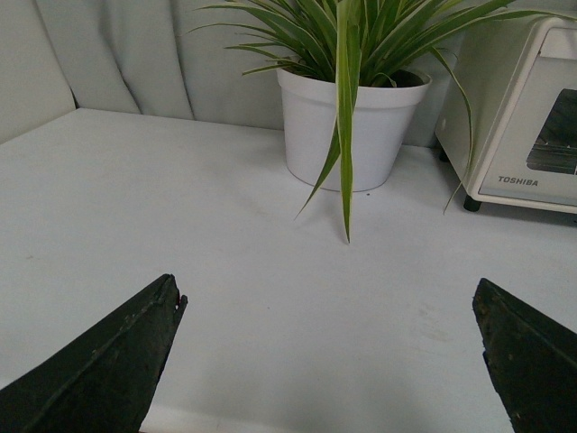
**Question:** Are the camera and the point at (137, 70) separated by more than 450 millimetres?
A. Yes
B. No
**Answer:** A.

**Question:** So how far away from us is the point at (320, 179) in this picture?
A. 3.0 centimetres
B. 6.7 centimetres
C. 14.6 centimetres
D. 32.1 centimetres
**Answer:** D.

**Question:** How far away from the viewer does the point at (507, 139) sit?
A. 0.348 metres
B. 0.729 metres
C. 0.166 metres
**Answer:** A.

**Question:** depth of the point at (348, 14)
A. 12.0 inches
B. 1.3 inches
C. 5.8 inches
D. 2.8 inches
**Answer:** A.

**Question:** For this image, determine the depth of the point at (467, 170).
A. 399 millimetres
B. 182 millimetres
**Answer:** A.

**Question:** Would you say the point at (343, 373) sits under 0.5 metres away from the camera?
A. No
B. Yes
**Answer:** B.

